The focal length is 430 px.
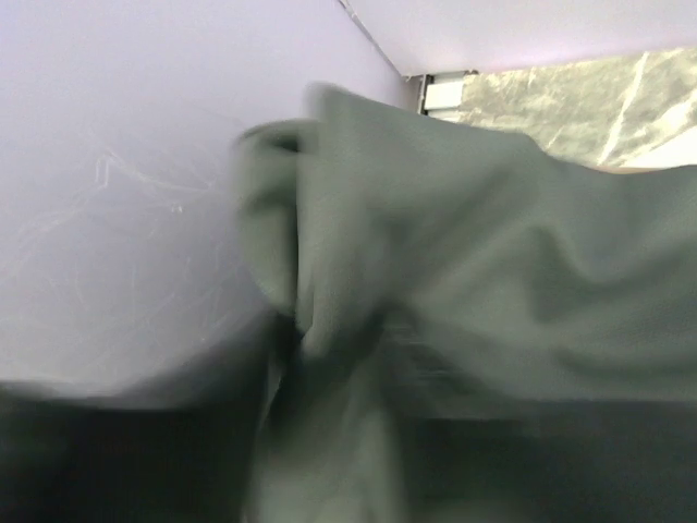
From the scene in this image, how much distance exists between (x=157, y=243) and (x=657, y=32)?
1.004 feet

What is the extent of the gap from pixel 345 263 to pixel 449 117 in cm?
24.2

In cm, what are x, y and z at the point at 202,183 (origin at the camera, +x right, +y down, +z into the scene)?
(-7.0, -3.9, 20.5)

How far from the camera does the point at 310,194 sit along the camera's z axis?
144mm

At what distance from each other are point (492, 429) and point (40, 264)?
158 mm

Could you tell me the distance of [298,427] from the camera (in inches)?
4.78

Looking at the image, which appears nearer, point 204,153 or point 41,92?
point 41,92

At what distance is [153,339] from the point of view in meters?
0.190

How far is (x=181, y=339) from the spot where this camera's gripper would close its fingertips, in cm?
9.2

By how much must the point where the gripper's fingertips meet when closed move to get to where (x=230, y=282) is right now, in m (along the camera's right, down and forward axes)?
(-0.056, -0.008, 0.076)

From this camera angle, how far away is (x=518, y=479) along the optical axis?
62 mm

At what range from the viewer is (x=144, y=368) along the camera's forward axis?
8.8cm

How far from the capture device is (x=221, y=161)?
214mm

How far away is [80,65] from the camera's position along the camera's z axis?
0.155m

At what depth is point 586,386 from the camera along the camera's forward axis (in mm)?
181

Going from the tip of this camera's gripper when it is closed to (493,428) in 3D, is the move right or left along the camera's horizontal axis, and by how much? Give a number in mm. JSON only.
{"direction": "right", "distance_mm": 31}

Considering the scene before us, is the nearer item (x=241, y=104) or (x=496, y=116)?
(x=241, y=104)

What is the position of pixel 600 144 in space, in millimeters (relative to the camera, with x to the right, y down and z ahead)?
(162, -76, 269)

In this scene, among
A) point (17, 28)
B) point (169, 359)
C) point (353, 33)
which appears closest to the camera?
point (169, 359)

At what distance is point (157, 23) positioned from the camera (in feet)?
0.585

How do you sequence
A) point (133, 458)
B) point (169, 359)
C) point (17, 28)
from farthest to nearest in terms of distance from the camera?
point (17, 28) → point (169, 359) → point (133, 458)

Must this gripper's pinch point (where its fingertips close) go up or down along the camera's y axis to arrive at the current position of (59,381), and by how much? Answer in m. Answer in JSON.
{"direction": "down", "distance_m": 0.027}

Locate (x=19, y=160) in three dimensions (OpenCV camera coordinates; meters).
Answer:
(-0.111, -0.035, 0.143)

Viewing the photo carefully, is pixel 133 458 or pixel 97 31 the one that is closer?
pixel 133 458

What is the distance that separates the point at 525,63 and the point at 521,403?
0.998ft

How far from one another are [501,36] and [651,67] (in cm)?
9.4

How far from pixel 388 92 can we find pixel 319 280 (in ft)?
0.849
